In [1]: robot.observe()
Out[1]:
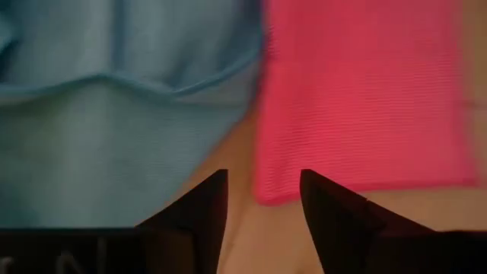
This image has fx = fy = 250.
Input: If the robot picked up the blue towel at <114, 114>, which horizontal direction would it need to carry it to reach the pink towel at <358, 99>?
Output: right
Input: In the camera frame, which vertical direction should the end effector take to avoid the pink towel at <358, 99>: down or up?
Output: down
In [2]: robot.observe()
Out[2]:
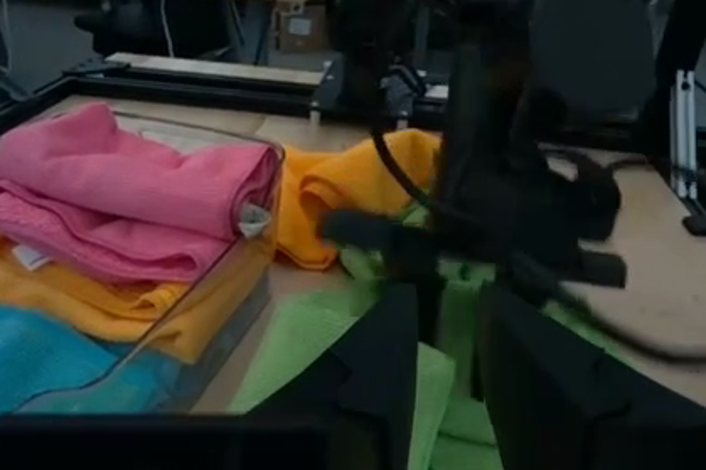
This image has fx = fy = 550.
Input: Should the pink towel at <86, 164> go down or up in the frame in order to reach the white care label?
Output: down
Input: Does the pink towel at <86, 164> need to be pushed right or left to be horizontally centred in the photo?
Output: right
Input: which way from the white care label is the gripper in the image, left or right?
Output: right
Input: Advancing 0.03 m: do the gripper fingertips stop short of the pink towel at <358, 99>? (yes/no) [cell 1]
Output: yes
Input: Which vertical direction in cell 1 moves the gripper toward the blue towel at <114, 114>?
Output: up
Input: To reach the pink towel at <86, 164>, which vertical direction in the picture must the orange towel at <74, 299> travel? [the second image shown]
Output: up
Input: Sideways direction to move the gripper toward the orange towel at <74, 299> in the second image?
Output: left
